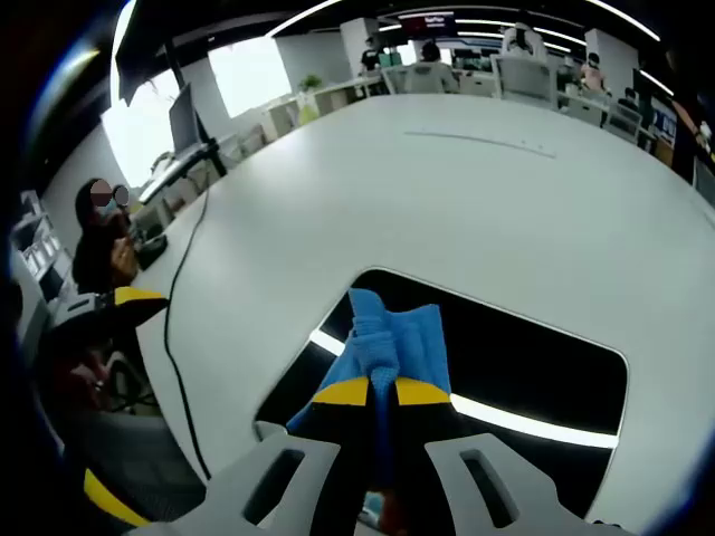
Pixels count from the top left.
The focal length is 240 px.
Range to the cloth at pixel (390, 342) in inches? Leave out the unit.

4.4

How far would I have to move to get from the cloth at pixel (390, 342) to the spot at (254, 317) in a straight line in inches? Leave out the unit.

5.3

Which is the more faraway one, the spot at (212, 152) or the spot at (305, 333)?

spot at (212, 152)

Tell me the distance between the camera and the spot at (522, 145). Report lengths in inches. Leave out the unit.

12.2

Give the depth of the spot at (254, 317) relative to the camera. Report lengths in inches. Leave out the unit.

7.4

Judging from the image, how far is the spot at (186, 333) from the spot at (425, 125) in inches? Leave out the unit.

22.0

